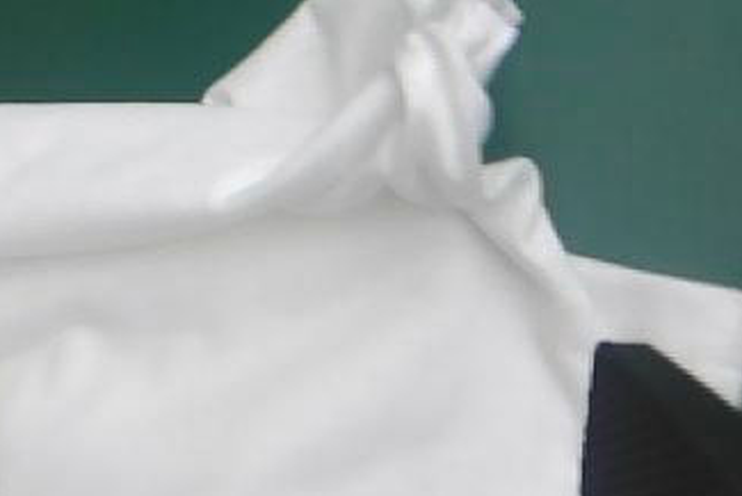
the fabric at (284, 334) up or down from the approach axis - down
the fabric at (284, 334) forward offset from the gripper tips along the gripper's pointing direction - 11 cm
